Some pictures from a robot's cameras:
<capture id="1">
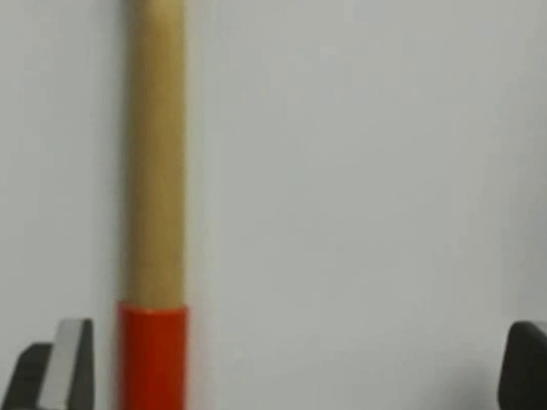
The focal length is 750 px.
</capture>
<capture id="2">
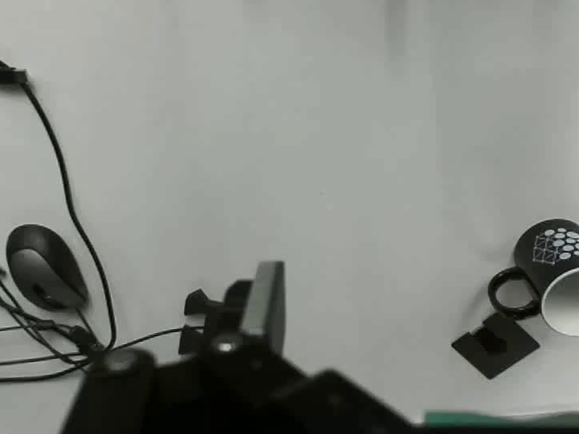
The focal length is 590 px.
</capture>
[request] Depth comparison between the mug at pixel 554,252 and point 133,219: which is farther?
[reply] point 133,219
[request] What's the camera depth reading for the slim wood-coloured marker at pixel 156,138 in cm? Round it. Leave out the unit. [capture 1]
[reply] 18
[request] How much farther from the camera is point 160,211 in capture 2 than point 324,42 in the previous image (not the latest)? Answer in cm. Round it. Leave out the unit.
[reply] 49
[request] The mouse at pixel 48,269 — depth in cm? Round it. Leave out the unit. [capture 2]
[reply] 68
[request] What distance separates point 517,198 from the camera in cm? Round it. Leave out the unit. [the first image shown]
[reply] 19
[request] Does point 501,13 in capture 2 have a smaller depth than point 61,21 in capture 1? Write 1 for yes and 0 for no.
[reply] 0
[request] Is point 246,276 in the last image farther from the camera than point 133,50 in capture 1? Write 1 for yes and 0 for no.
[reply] 1
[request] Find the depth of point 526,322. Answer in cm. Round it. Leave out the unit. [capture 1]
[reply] 16
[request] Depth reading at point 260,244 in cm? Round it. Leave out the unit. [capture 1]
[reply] 19
